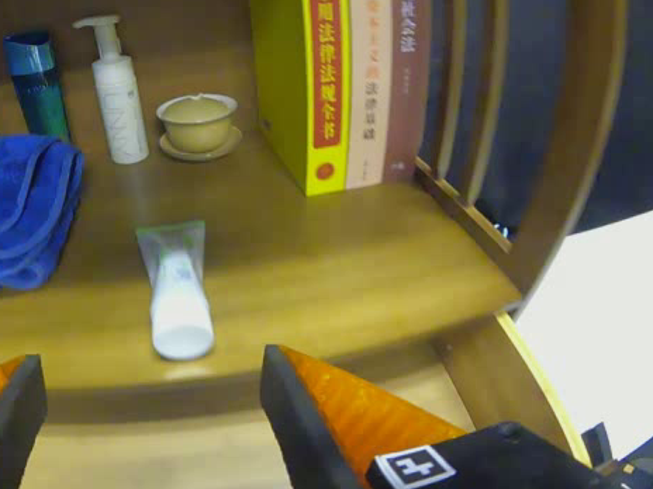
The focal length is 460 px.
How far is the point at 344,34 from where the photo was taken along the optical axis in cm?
33.1

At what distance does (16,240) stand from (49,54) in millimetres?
230

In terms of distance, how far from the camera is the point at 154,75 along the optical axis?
43.6 cm

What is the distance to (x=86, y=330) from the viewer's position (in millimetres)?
278

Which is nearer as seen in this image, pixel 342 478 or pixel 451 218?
pixel 342 478

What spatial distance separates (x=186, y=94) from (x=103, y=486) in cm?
45.4

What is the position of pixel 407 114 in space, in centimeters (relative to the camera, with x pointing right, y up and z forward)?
(8.0, 12.9, 40.4)

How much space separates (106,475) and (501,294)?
1.110ft

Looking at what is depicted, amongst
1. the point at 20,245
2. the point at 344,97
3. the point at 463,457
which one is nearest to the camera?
the point at 463,457

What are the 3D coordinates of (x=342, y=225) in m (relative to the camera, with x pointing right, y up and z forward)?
(0.014, 0.018, 0.392)

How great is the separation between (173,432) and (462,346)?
255mm

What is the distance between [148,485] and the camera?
30.0 cm

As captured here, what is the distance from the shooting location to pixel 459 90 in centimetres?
36.7

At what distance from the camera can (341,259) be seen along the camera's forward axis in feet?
1.176

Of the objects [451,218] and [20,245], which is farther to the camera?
[451,218]

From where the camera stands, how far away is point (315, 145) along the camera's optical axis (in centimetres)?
39.1

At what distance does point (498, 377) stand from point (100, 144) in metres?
0.492

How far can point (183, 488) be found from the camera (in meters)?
0.304

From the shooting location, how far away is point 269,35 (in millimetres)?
393

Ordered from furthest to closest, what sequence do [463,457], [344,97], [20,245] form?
[344,97] → [20,245] → [463,457]

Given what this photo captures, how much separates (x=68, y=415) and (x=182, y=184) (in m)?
0.274

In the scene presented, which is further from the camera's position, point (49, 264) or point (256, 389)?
point (256, 389)

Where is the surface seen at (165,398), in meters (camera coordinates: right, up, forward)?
(-0.128, -0.159, 0.369)
